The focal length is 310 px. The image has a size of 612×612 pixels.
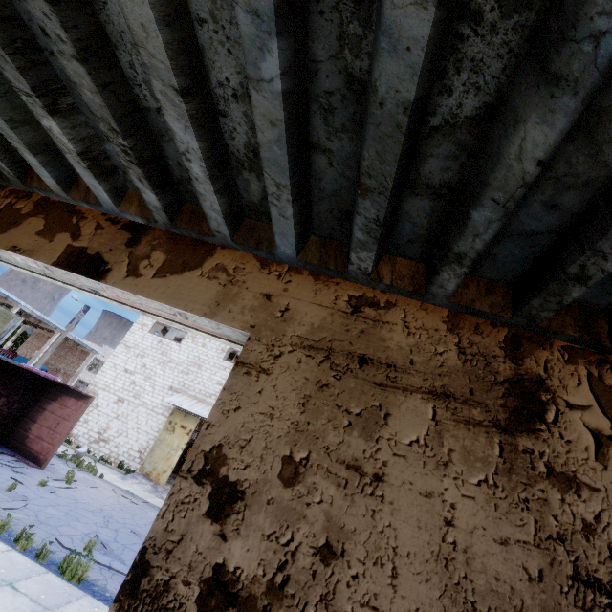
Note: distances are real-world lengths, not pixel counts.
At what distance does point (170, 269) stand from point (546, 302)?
241 cm

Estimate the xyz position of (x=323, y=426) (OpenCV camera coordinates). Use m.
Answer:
(0.10, 0.66, 1.68)

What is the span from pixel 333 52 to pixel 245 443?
1855mm

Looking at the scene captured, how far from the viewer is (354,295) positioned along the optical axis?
2107mm

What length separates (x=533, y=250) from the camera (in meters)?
1.63

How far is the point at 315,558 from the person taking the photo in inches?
54.7

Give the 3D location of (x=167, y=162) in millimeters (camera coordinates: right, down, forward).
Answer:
(-934, -973, 2068)

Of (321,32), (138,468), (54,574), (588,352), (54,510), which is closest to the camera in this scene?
(321,32)

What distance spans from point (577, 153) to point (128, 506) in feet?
54.9

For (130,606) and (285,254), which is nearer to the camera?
(130,606)

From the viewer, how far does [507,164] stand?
1.18 meters

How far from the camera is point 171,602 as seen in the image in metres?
1.33

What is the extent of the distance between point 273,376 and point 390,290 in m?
0.96

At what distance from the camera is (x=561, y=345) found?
187 centimetres

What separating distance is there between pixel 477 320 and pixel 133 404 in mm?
23338

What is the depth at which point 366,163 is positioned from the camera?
1383mm

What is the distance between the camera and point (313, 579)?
136cm

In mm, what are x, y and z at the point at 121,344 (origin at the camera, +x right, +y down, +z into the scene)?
(-13686, 2879, 22750)

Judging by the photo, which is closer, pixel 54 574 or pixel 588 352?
pixel 588 352

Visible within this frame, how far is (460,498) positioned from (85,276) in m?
2.76

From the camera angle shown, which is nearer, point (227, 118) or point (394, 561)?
point (394, 561)

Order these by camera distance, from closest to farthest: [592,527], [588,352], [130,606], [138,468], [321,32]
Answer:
[321,32] → [130,606] → [592,527] → [588,352] → [138,468]

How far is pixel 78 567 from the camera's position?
645 centimetres
